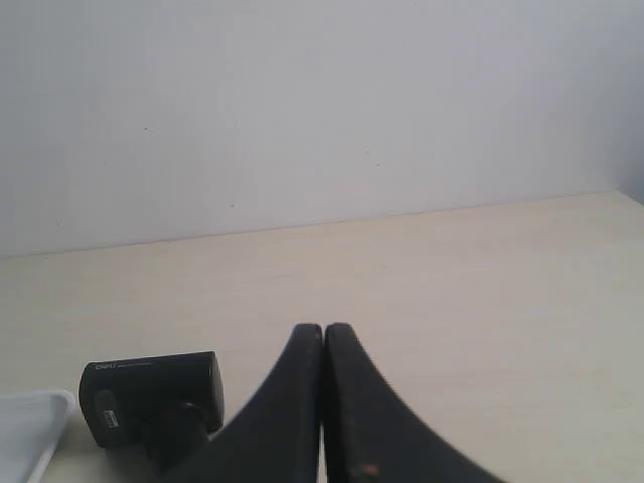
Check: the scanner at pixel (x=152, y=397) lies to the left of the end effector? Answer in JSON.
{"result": true}
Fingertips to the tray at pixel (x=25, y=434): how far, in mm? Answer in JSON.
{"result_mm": 392}
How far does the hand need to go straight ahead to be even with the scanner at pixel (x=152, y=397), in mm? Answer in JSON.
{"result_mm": 186}
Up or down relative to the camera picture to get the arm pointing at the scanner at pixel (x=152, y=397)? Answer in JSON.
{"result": "down"}
